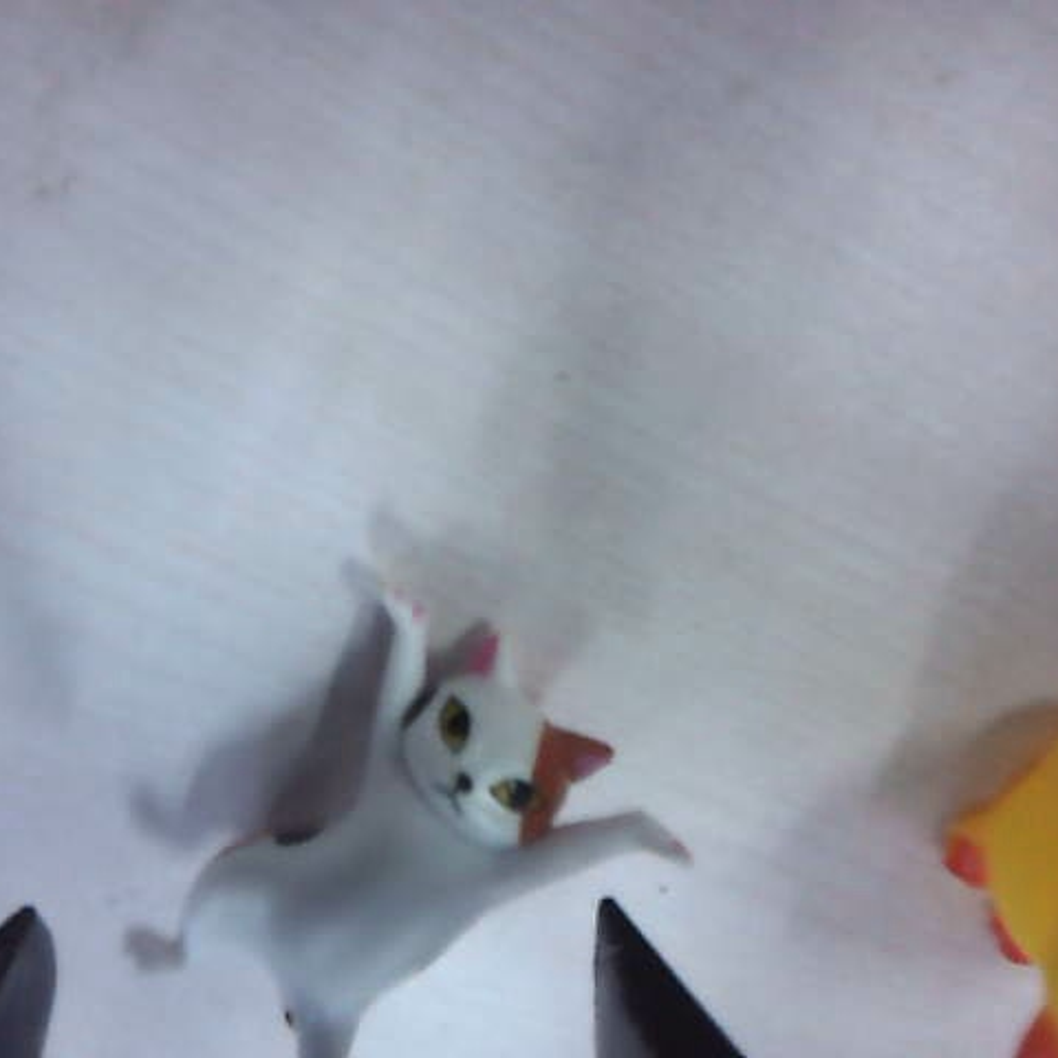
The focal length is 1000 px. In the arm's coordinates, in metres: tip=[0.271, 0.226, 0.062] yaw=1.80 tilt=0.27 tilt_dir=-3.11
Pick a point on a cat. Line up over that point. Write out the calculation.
Cat: at (318, 1003)
Spot straight below the gripper: (343, 762)
Gap right in the picture: about -0.002 m
Gap up in the picture: about -0.023 m
Picture right, in the arm's axes = (cos(yaw), sin(yaw)) = (cos(1.80), sin(1.80)) = (-0.227, 0.974)
Picture up, in the arm's axes = (-sin(yaw), cos(yaw)) = (-0.974, -0.227)
Move = gap right * picture right + gap up * picture up = -0.002 * (-0.227, 0.974) + (-0.023) * (-0.974, -0.227) = (0.023, 0.003) m
Goal = tip + move = (0.271, 0.226) + (0.023, 0.003) = (0.294, 0.229) m
Distance to move = sqrt(0.023^2 + 0.003^2) = 0.023 m
Lined up before moving (within 0.02 m)? 0.023 >= 0.02, so no
